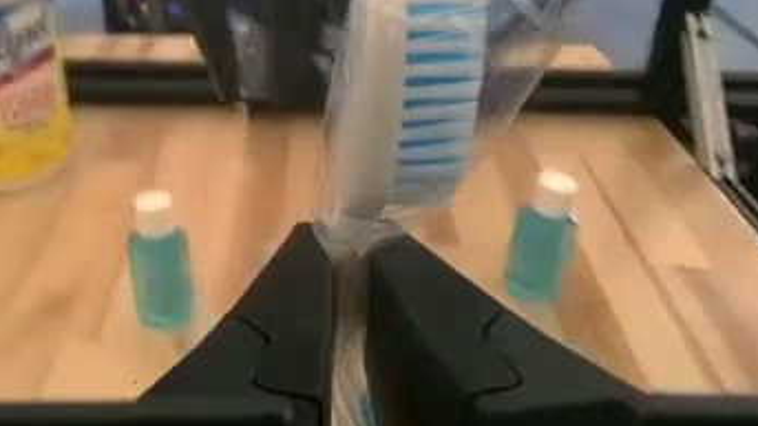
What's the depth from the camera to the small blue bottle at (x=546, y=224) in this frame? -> 44.6 centimeters.
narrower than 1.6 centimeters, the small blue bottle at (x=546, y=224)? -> No.
